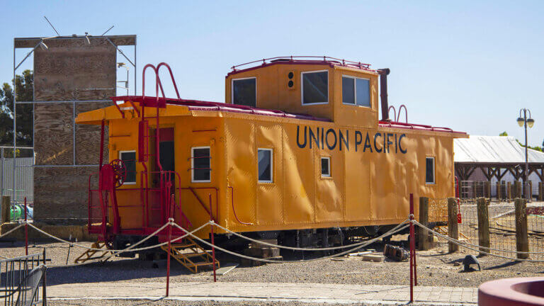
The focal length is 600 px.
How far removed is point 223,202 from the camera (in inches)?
521

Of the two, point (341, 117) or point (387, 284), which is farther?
point (341, 117)

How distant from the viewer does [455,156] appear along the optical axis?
42375 millimetres

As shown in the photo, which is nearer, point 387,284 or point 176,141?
point 387,284

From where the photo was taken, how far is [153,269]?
1312cm

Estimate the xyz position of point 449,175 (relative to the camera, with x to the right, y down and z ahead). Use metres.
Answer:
(5.78, 0.73, 19.67)

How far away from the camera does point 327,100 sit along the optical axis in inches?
632

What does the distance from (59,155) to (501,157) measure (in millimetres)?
34042

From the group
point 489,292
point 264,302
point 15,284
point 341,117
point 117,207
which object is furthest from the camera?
point 341,117

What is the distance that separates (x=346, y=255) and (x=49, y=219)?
1076 centimetres

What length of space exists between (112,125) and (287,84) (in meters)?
4.78

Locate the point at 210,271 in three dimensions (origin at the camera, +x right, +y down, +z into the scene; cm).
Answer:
(-130, 248, 1262)

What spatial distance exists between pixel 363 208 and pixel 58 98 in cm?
1140

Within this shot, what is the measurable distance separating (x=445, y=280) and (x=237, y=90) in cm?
876

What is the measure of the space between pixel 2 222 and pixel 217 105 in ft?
36.2

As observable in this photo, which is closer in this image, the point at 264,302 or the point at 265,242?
the point at 264,302

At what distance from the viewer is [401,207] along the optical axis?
17.7 metres

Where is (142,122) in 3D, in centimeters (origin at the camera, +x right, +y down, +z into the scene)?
(-277, -64, 1291)

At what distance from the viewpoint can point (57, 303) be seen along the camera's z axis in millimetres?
8938

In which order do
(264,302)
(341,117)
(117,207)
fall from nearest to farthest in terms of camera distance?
(264,302) → (117,207) → (341,117)

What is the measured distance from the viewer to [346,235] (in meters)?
17.2

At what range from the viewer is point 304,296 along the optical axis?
30.4ft

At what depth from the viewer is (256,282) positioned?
1094 cm
